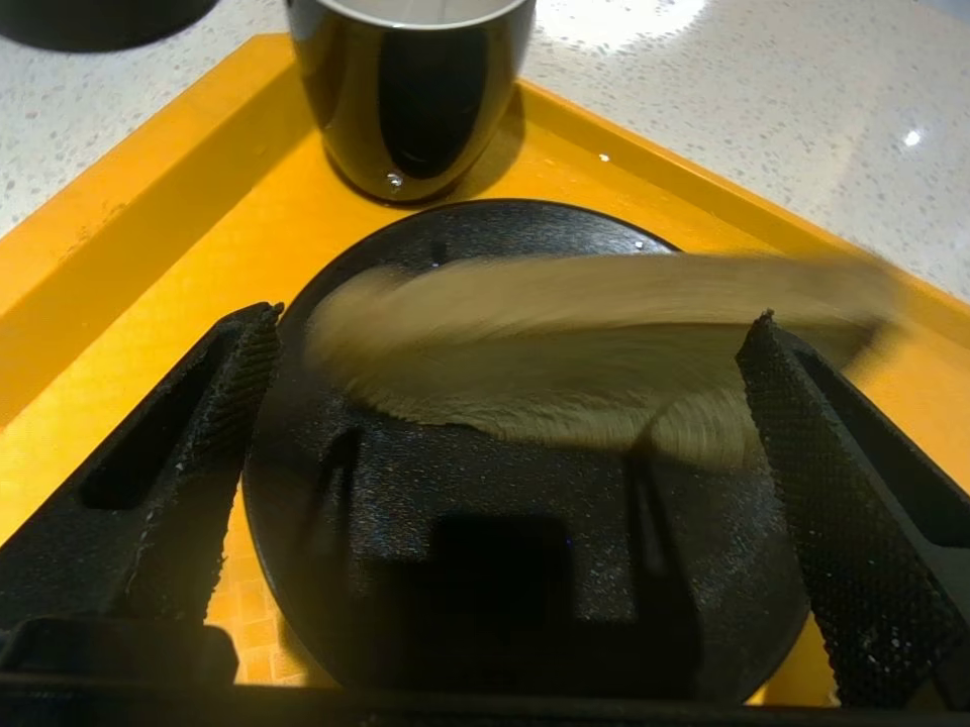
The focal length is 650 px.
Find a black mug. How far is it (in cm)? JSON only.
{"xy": [410, 92], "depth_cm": 22.0}
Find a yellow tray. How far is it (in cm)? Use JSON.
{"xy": [103, 304], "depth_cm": 24.5}
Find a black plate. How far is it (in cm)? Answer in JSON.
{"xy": [446, 227], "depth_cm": 25.8}
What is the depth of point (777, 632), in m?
0.207
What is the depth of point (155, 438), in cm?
9.2
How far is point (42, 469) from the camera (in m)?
0.223
